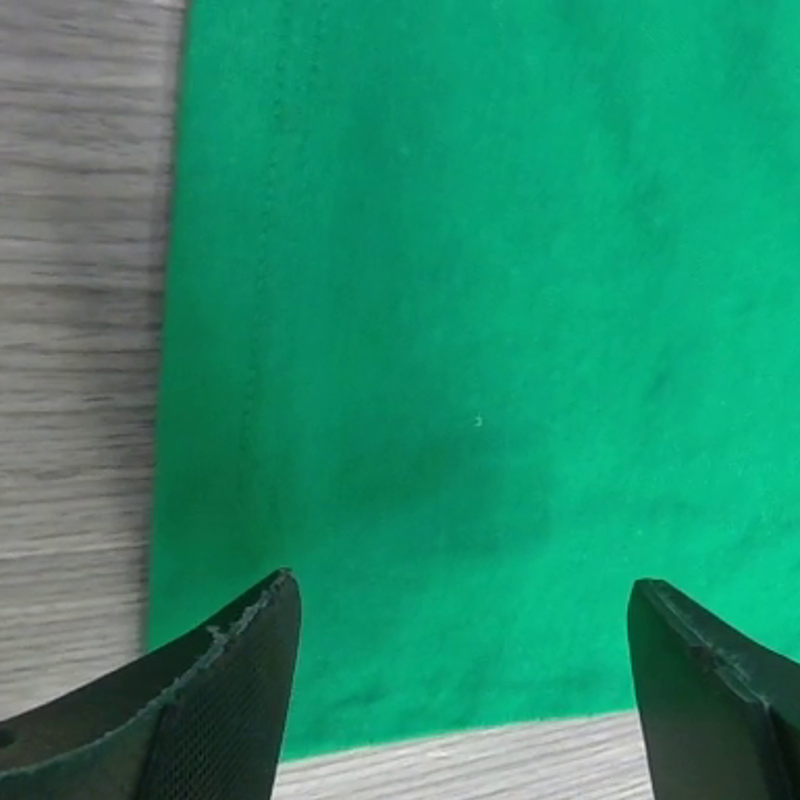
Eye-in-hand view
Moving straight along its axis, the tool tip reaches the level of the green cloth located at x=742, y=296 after 7.2 cm.
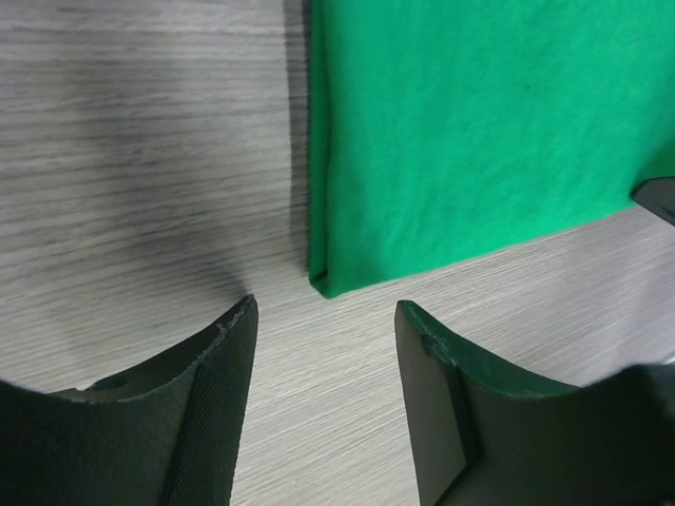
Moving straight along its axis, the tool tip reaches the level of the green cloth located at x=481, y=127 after 5.3 cm.
